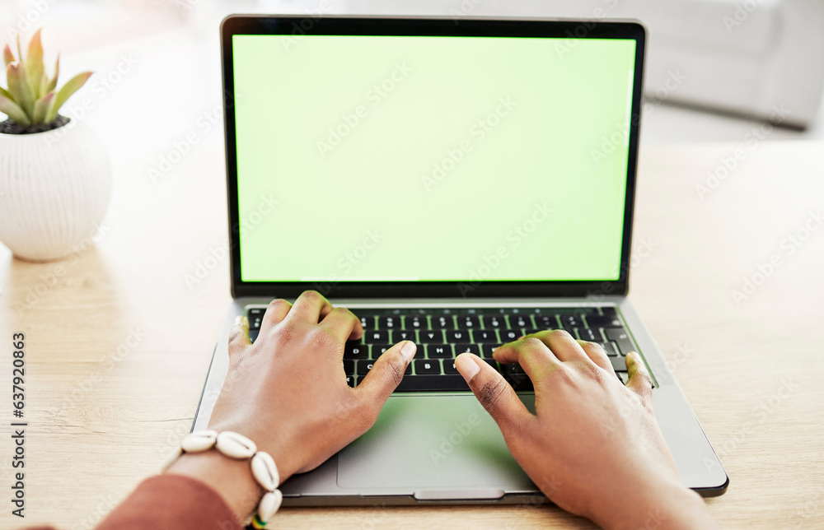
[request] How wide does the laptop measure?
[reply] 314 millimeters
[request] What would the laptop screen bezel measure tip to tip?
[reply] 291 millimeters
[request] Please estimate the real-world length of the laptop keyboard, taking its longest visible dimension.
[reply] 264 millimeters
[request] Could you estimate how far the laptop is from the camera?
[reply] 667 millimeters
